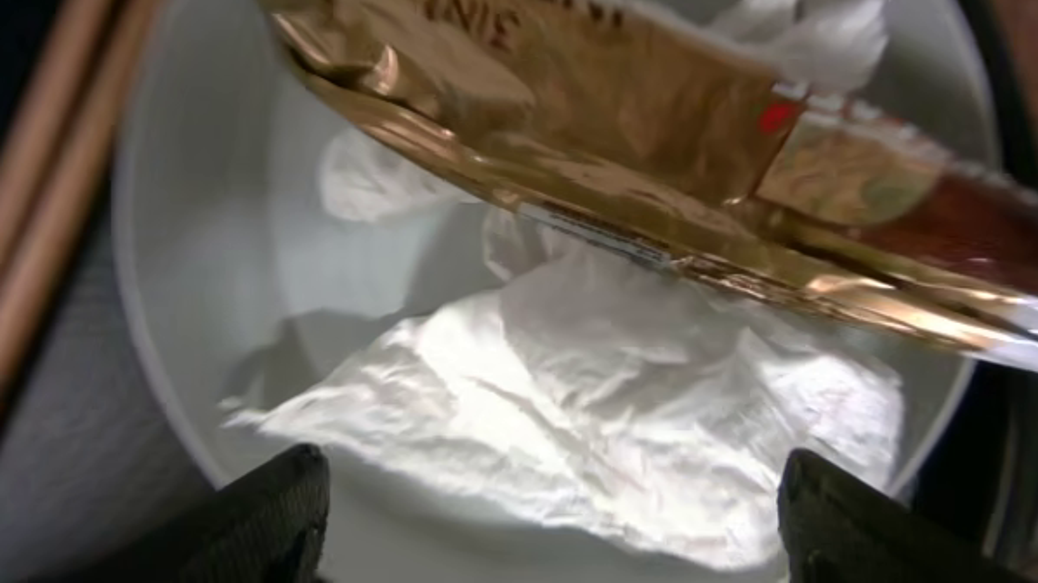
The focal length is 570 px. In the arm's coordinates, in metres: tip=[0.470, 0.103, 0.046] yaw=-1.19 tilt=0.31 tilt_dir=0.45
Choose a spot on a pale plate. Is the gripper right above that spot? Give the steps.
Pale plate: pixel (191, 306)
Going straight down, the gripper lands at: (553, 409)
Gap right in the picture ≈ -0.086 m
Gap up in the picture ≈ 0.020 m
Picture right, in the arm's axes = (cos(yaw), sin(yaw)) = (cos(-1.19), sin(-1.19)) = (0.372, -0.928)
Picture up, in the arm's axes = (-sin(yaw), cos(yaw)) = (0.928, 0.372)
Move = gap right × picture right + gap up × picture up = -0.086 × (0.372, -0.928) + 0.020 × (0.928, 0.372) = (-0.013, 0.087) m
Goal = tip + move = (0.470, 0.103) + (-0.013, 0.087) = (0.457, 0.190) m
Length of the move = √((-0.013)² + 0.087²) = 0.088 m
Lined up (within 0.02 m)? 0.088 ≥ 0.02, so no
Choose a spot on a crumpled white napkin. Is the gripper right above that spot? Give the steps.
Crumpled white napkin: pixel (606, 391)
Going straight down, the gripper lands at: (553, 409)
Gap right in the picture ≈ 0.012 m
Gap up in the picture ≈ 0.006 m
Picture right, in the arm's axes = (cos(yaw), sin(yaw)) = (cos(-1.19), sin(-1.19)) = (0.372, -0.928)
Picture up, in the arm's axes = (-sin(yaw), cos(yaw)) = (0.928, 0.372)
Move = gap right × picture right + gap up × picture up = 0.012 × (0.372, -0.928) + 0.006 × (0.928, 0.372) = (0.010, -0.009) m
Goal = tip + move = (0.470, 0.103) + (0.010, -0.009) = (0.480, 0.094) m
Length of the move = √(0.010² + (-0.009)²) = 0.013 m
Lined up (within 0.02 m)? 0.013 < 0.02, so yes
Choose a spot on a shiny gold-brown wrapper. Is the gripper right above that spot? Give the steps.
Shiny gold-brown wrapper: pixel (573, 115)
Going straight down, the gripper lands at: (553, 409)
Gap right in the picture ≈ 0.003 m
Gap up in the picture ≈ 0.062 m
Picture right, in the arm's axes = (cos(yaw), sin(yaw)) = (cos(-1.19), sin(-1.19)) = (0.372, -0.928)
Picture up, in the arm's axes = (-sin(yaw), cos(yaw)) = (0.928, 0.372)
Move = gap right × picture right + gap up × picture up = 0.003 × (0.372, -0.928) + 0.062 × (0.928, 0.372) = (0.059, 0.020) m
Goal = tip + move = (0.470, 0.103) + (0.059, 0.020) = (0.529, 0.123) m
Length of the move = √(0.059² + 0.020²) = 0.062 m
Lined up (within 0.02 m)? 0.062 ≥ 0.02, so no
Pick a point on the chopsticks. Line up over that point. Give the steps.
Chopsticks: pixel (51, 150)
Going straight down, the gripper lands at: (553, 409)
Gap right in the picture ≈ -0.126 m
Gap up in the picture ≈ 0.058 m
Picture right, in the arm's axes = (cos(yaw), sin(yaw)) = (cos(-1.19), sin(-1.19)) = (0.372, -0.928)
Picture up, in the arm's axes = (-sin(yaw), cos(yaw)) = (0.928, 0.372)
Move = gap right × picture right + gap up × picture up = -0.126 × (0.372, -0.928) + 0.058 × (0.928, 0.372) = (0.007, 0.139) m
Goal = tip + move = (0.470, 0.103) + (0.007, 0.139) = (0.477, 0.242) m
Length of the move = √(0.007² + 0.139²) = 0.139 m
Lined up already (within 0.02 m)? 0.139 ≥ 0.02, so no
